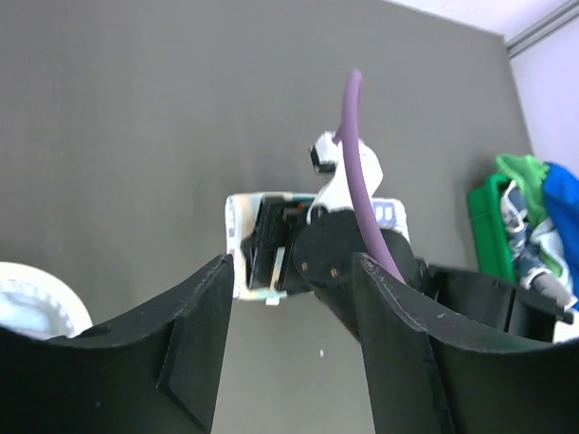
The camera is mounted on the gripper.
Give the depth of point 212,199 relative to the camera. (Unit: cm) Roughly is fine.
=> Approx. 45 cm.
How far does the camera sit from point 97,134? (Unit: cm) Roughly is fine.
=> Approx. 41 cm.
Estimate the camera's range to point 41,114. (Unit: cm) Roughly is fine.
=> Approx. 39 cm.
Compute the depth of point 102,345 in camera coordinates. (Unit: cm) Roughly is fine.
=> Approx. 5 cm.
